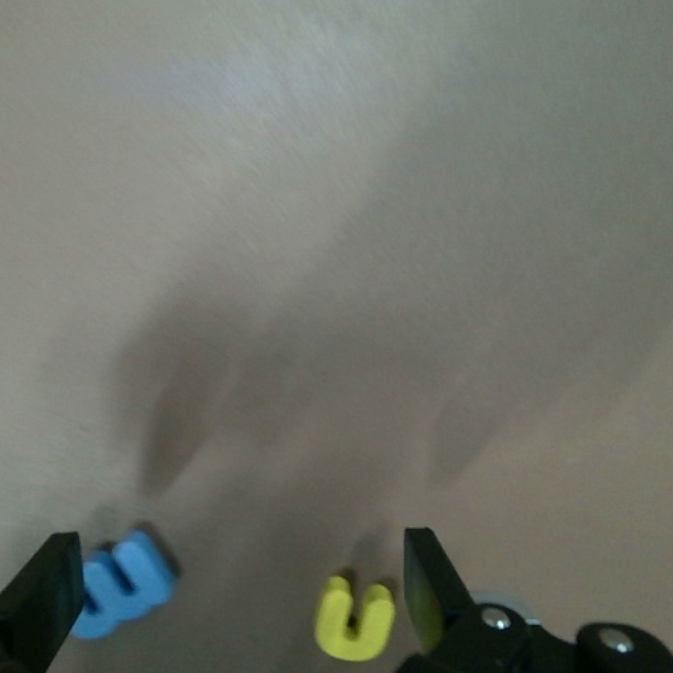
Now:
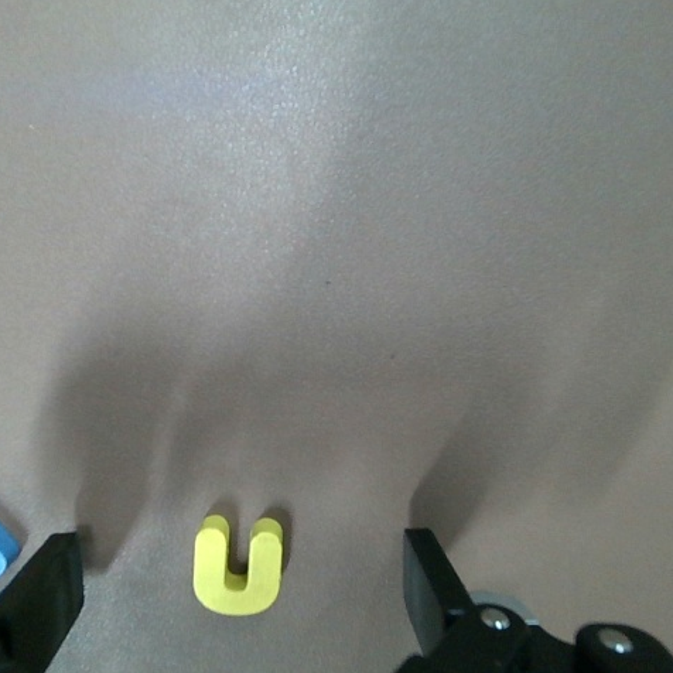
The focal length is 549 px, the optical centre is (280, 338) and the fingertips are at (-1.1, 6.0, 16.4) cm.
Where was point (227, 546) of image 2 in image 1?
[350, 606]
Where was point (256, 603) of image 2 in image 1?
[366, 651]
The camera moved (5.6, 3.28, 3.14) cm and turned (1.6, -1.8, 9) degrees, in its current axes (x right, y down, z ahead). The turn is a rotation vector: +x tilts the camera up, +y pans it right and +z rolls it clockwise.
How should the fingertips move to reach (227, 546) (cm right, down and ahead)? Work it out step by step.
In image 1: (350, 606)
Lens distortion: small
Without the rotation = (350, 606) rotated by (-1.6, 1.8, -9) degrees = (412, 611)
Shift in x = 412 − 227 = 185 px
Pixels from centre = 412 − 280 = 132 px
Depth = (focal length × move right − pixels from centre × move ahead) ÷ shift = (549 × 5.6 − 132 × 3.14) ÷ 185 = (3074.4 − 414.48) ÷ 185 = 2659.92 ÷ 185 = 14.4 cm
Right of the camera = (x − centre x) × depth ÷ focal length = (227 − 280) × 14.4 ÷ 549 = -1.4 cm
Down from the camera = (y − centre y) × depth ÷ focal length = (546 − 338) × 14.4 ÷ 549 = 5.5 cm
From the fingertips = (right, down, depth) − fingertips = (-1.4, 5.5, 14.4) − (-1.1, 6.0, 16.4) = (-0.3, -0.5, -2.0) cm
Would the fingertips close on that exact spot? yes
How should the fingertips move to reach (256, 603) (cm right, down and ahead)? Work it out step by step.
In image 1: (366, 651)
Lens distortion: small
Without the rotation = (366, 651) rotated by (-1.6, 1.8, -9) degrees = (436, 655)
Shift in x = 436 − 256 = 180 px
Pixels from centre = 436 − 280 = 156 px
Depth = (focal length × move right − pixels from centre × move ahead) ÷ shift = (549 × 5.6 − 156 × 3.14) ÷ 180 = (3074.4 − 489.84) ÷ 180 = 2584.56 ÷ 180 = 14.4 cm
Right of the camera = (x − centre x) × depth ÷ focal length = (256 − 280) × 14.4 ÷ 549 = -0.6 cm
Down from the camera = (y − centre y) × depth ÷ focal length = (603 − 338) × 14.4 ÷ 549 = 7.0 cm
From the fingertips = (right, down, depth) − fingertips = (-0.6, 7.0, 14.4) − (-1.1, 6.0, 16.4) = (0.5, 1.0, -2.0) cm
Would the fingertips close on that exact spot? yes
